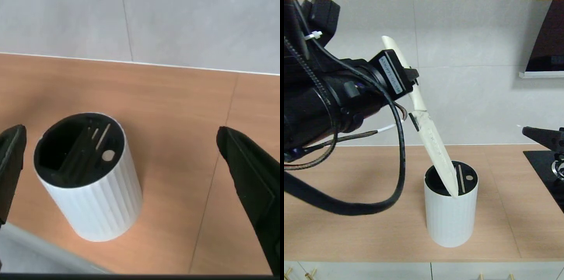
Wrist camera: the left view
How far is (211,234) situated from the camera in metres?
0.482

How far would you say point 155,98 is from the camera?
0.744m

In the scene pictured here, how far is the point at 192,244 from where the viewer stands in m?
0.475

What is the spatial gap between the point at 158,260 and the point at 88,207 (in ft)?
0.576

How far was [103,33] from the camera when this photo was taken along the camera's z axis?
77.7 centimetres

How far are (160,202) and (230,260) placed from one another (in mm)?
155

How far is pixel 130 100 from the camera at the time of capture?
755 millimetres

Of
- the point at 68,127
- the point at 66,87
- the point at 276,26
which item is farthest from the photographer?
the point at 66,87

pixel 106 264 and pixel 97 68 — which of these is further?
pixel 97 68

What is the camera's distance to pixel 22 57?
3.177ft

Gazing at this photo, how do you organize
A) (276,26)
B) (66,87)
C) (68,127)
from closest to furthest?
(68,127) → (276,26) → (66,87)

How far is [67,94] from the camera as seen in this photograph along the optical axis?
0.818 m

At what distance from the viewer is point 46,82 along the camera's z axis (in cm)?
86.3

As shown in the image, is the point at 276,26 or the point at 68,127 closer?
the point at 68,127

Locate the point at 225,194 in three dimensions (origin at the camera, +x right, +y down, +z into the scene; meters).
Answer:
(0.166, 0.108, 0.533)

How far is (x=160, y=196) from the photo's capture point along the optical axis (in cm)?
54.1

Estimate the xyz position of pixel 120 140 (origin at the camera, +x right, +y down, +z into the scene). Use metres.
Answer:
(-0.032, 0.001, 0.391)

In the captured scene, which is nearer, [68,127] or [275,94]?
[68,127]

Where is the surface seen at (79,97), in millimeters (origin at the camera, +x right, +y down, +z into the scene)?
(-196, -139, 802)

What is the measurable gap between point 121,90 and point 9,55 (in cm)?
56.8

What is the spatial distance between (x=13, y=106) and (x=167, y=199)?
62.7 centimetres

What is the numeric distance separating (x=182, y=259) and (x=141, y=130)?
33.0 cm

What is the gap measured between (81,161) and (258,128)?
0.451 metres
